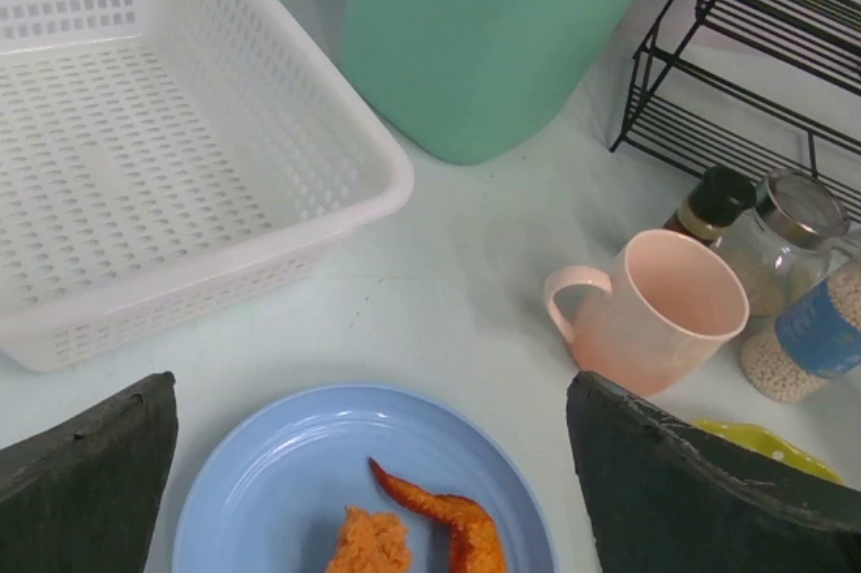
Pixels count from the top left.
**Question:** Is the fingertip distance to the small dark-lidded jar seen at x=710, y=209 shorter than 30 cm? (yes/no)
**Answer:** no

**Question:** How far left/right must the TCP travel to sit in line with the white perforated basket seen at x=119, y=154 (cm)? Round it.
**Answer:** 18 cm to the left

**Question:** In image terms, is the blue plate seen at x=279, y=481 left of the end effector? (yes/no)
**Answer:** yes

